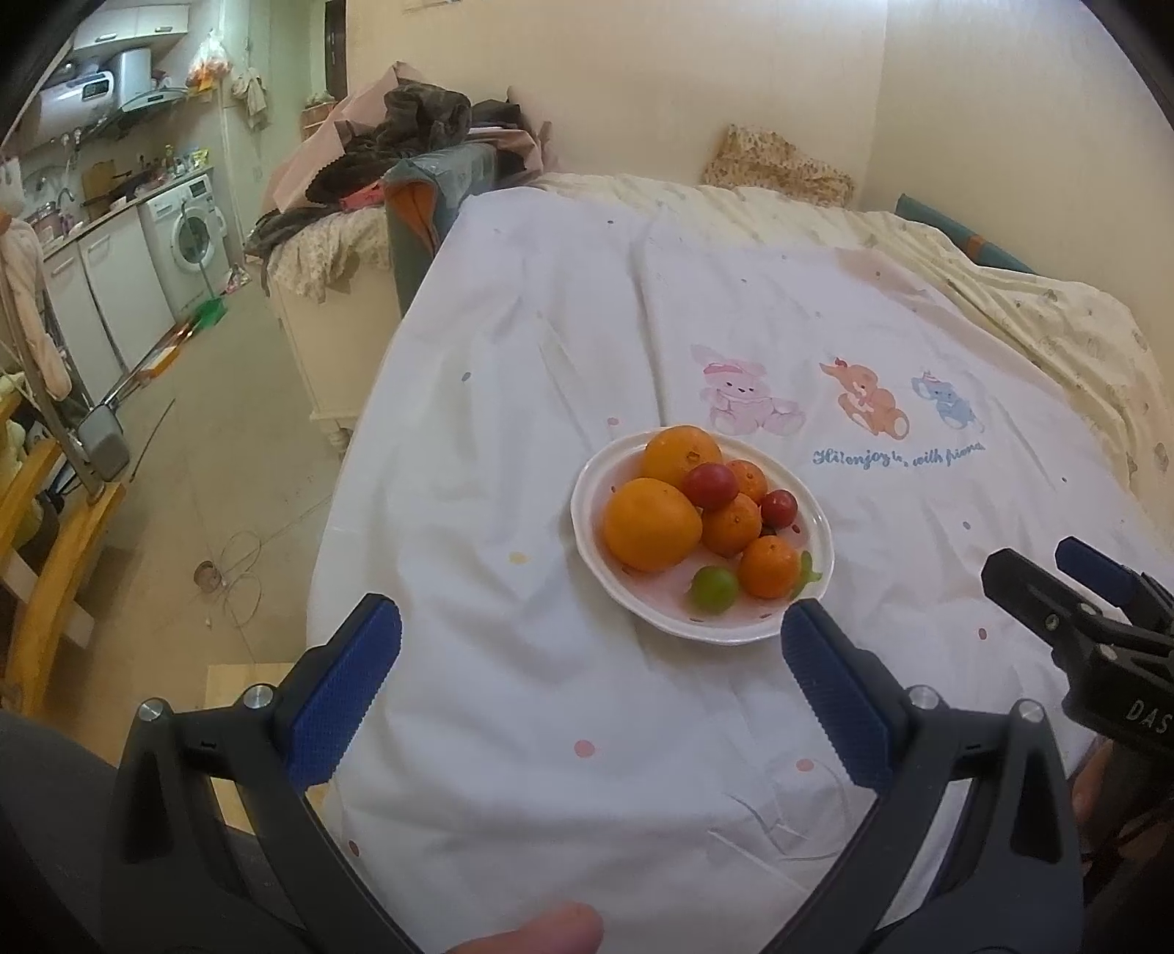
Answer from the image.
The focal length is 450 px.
### Compared with the small orange located at (650, 521), is the green fruit located at (715, 588) the object that calls for a narrower grip from the robot hand?
(1) no
(2) yes
2

### The small orange located at (650, 521) is bigger than the green fruit located at (715, 588) in real life: false or true?
(1) true
(2) false
1

